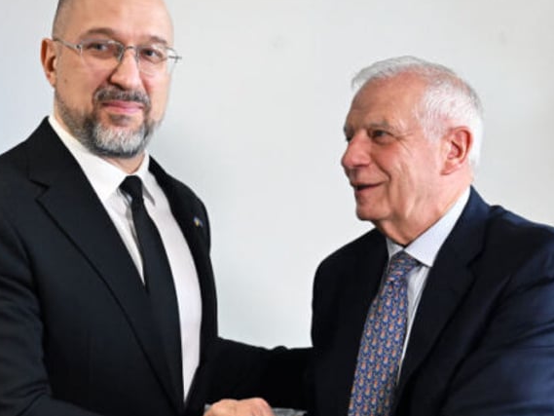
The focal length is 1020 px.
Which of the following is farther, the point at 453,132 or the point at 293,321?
the point at 293,321

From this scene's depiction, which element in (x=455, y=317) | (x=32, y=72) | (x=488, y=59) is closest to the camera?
(x=455, y=317)

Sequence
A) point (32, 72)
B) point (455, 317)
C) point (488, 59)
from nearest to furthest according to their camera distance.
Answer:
point (455, 317), point (32, 72), point (488, 59)

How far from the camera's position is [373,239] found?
2.34 meters

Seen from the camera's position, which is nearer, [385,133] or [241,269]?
[385,133]

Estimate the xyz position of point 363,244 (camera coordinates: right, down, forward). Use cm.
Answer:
(20, 8, 236)

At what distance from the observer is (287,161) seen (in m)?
3.55

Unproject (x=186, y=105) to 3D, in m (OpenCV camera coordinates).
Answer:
(-0.30, -0.34, 3.42)

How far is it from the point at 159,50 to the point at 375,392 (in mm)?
825

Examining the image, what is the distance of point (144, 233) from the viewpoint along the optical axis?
80.8 inches

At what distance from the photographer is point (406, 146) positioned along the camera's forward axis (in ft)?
6.93

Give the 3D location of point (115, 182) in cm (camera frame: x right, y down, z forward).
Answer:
(-33, -5, 207)

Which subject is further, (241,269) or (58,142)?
(241,269)

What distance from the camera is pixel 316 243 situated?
11.8 ft

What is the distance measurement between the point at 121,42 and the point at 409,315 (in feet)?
2.63

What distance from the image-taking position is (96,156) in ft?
6.81

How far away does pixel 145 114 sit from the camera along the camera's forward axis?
6.83 feet

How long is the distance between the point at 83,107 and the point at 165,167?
1319mm

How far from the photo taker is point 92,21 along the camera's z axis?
207 centimetres

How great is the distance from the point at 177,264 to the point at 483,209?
653mm

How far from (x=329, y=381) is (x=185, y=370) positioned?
305mm

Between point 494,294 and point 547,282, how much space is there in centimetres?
10

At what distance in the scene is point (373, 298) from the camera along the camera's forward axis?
2172 mm
